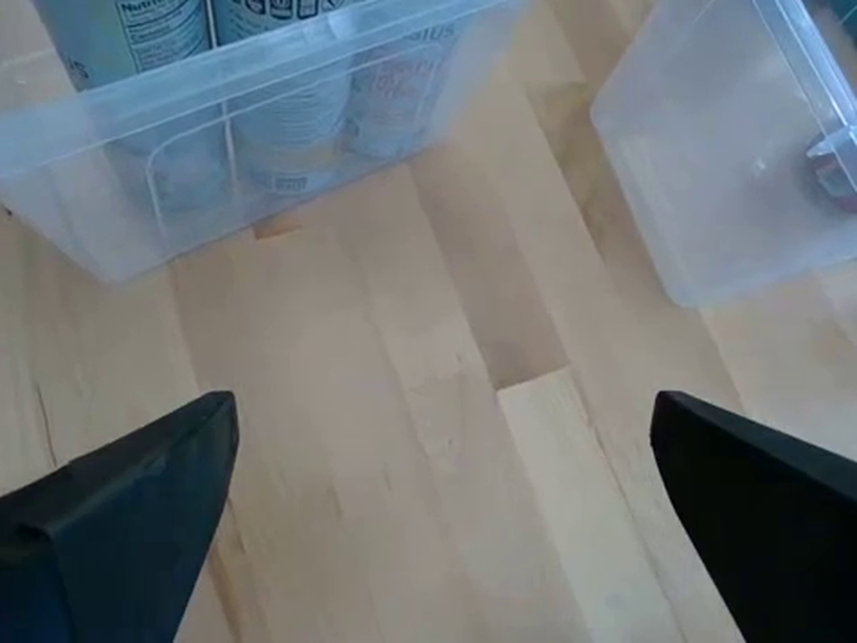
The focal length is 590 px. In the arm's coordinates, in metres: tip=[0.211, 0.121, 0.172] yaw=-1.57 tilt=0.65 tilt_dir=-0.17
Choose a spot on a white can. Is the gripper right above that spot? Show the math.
White can: at (121, 33)
Where the gripper would land: (372, 461)
Error right in the picture ≈ -0.093 m
Error up in the picture ≈ 0.126 m
Picture right, in the arm's axes = (cos(yaw), sin(yaw)) = (cos(-1.57), sin(-1.57)) = (0.001, -1.000)
Picture up, in the arm's axes = (-sin(yaw), cos(yaw)) = (1.000, 0.001)
Move = error right × picture right + error up × picture up = -0.093 × (0.001, -1.000) + 0.126 × (1.000, 0.001) = (0.126, 0.093) m
Target = tip + move = (0.211, 0.121) + (0.126, 0.093) = (0.337, 0.214) m
Length of the move = √(0.126² + 0.093²) = 0.157 m
Lined up (within 0.02 m)? 0.157 ≥ 0.02, so no
